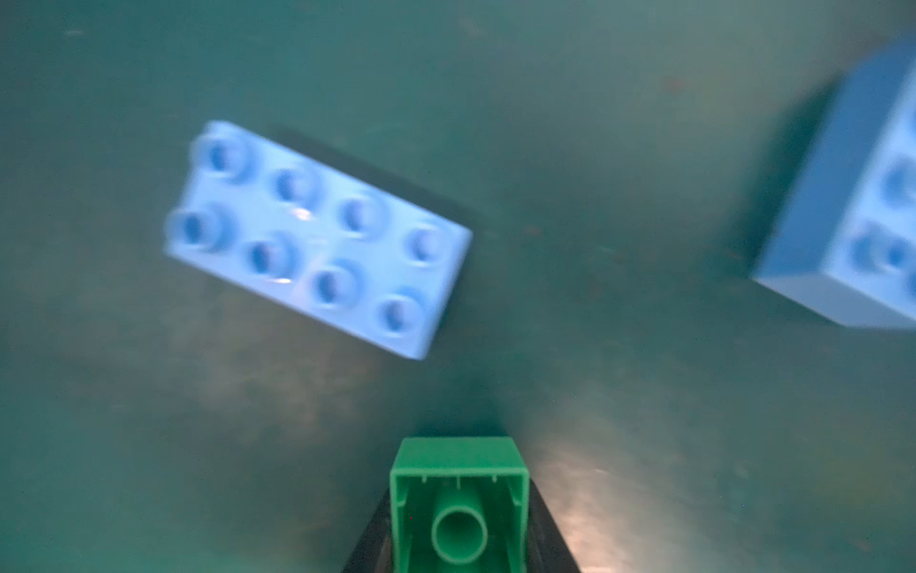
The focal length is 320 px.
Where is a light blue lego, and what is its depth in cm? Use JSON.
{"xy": [278, 223], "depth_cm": 7.5}
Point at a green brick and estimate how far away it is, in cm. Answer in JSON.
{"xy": [453, 474], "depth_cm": 7.6}
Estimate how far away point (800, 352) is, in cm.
9.6
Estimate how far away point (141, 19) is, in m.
0.091
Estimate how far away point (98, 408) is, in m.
0.095
